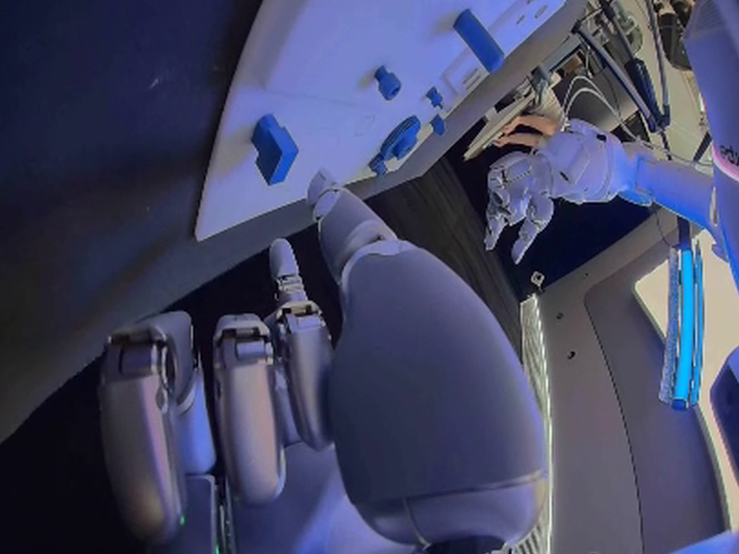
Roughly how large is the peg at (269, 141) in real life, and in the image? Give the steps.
Real size ≈ 3.0 cm
Opposite edges: (259, 120), (286, 176)
Apparent size = √((286 − 259)² + (176 − 120)²) = 62 px
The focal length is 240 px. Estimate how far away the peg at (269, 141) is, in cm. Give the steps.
Depth = focal length × real size ÷ apparent size = 240 × 3.0 ÷ 62 = 11.6 cm
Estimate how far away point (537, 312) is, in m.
2.126
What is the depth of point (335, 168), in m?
0.247
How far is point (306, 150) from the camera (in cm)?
17.8
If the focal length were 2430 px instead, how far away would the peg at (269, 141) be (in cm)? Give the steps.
Depth = focal length × real size ÷ apparent size = 2430 × 3.0 ÷ 62 = 117.6 cm
